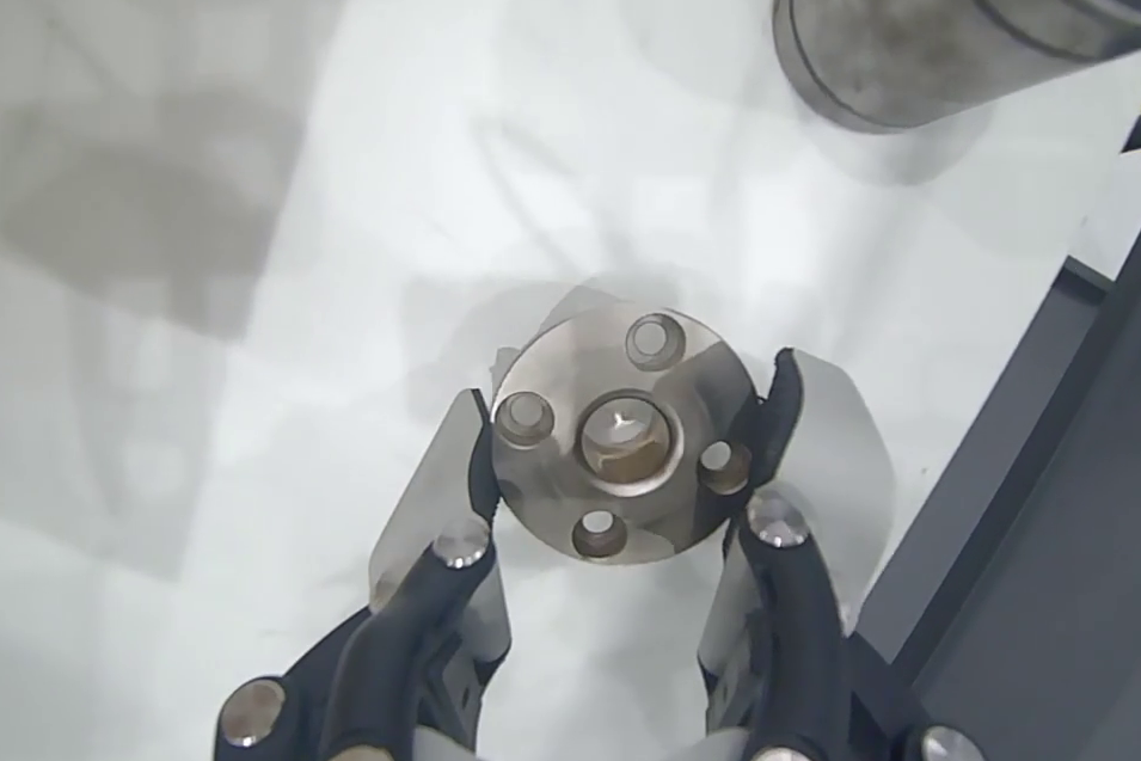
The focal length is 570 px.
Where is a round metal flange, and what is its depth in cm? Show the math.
Pixel: (608, 413)
Opposite edges: (609, 563), (631, 304)
Apparent size = sqrt((631 - 609)^2 + (563 - 304)^2) = 260 px
True size: about 5.0 cm
Depth = focal length * true size / apparent size = 570 * 5.0 / 260 = 11.0 cm
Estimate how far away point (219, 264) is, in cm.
13.1
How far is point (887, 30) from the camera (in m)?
0.09
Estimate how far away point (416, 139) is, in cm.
12.6
